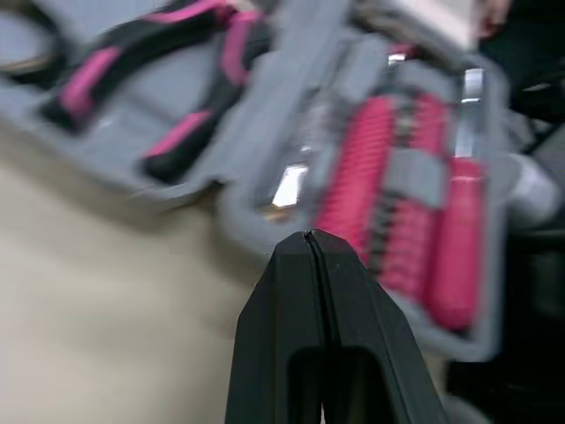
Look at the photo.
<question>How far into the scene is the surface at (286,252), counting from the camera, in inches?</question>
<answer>Approximately 2.9 in.</answer>
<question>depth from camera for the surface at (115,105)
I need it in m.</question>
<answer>Its depth is about 0.117 m.</answer>
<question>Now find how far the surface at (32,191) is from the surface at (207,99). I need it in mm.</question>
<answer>Around 65 mm, point to point.</answer>
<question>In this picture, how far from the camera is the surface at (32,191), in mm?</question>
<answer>It's roughly 106 mm from the lens.</answer>
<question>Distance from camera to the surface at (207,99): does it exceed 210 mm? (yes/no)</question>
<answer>No.</answer>
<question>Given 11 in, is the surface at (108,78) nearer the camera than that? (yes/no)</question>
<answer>Yes.</answer>
